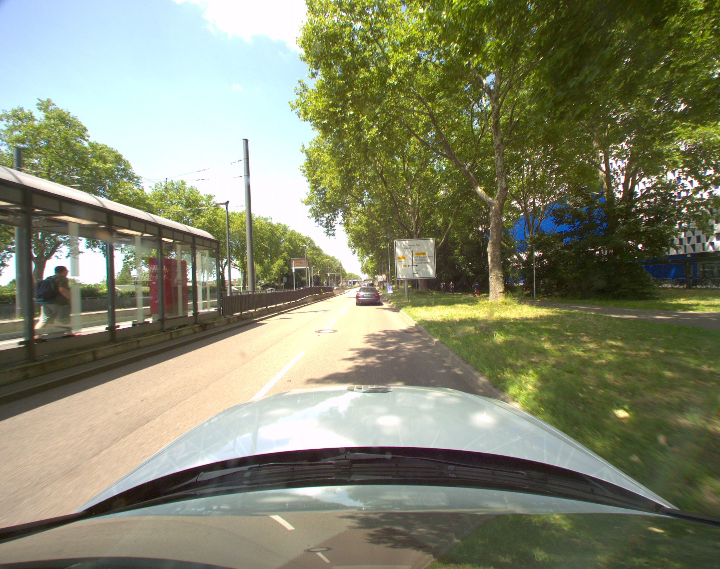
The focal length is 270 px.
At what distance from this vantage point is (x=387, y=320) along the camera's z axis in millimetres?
11864

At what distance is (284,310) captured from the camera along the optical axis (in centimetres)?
1614

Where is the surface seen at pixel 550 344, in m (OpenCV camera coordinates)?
(3.57, 1.17, 5.20)

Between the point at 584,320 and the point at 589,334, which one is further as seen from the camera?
the point at 584,320

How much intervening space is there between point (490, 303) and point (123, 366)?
13.2 metres

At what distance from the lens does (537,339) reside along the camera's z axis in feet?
18.6

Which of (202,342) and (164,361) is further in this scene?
(202,342)

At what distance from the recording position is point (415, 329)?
9341mm

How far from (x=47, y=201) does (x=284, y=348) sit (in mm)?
5092

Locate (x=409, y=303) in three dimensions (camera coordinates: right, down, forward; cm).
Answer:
(288, 133, 1744)

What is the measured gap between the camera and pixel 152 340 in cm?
660

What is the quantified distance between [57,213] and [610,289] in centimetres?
2693

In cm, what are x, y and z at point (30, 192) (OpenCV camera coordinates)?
(-553, -147, 446)

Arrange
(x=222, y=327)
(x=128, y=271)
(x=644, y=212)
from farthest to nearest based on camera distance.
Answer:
(x=128, y=271) > (x=644, y=212) > (x=222, y=327)

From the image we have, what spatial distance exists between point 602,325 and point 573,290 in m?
19.3

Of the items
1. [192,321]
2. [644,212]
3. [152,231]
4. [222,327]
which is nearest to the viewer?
[152,231]

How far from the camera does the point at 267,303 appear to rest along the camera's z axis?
14407mm

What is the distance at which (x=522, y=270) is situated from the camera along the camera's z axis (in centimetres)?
2684

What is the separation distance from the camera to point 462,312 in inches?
458

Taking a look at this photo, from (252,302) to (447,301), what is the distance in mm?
11519

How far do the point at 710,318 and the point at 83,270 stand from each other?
18410 mm

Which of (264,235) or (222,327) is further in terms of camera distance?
(264,235)

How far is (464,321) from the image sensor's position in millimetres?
8659
